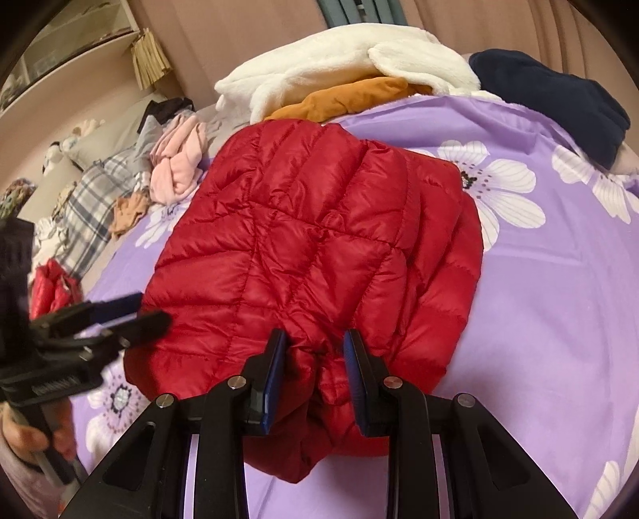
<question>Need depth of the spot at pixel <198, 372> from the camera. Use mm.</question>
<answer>116 millimetres.</answer>
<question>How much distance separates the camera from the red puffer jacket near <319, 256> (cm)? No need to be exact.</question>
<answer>12 centimetres.</answer>
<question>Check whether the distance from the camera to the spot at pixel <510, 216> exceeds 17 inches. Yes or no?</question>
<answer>No.</answer>
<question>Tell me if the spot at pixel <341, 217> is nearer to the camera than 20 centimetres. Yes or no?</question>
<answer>Yes.</answer>
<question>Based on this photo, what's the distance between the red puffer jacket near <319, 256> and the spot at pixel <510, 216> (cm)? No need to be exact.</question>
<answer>19 centimetres.</answer>
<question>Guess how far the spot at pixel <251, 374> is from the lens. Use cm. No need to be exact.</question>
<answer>8 centimetres.</answer>
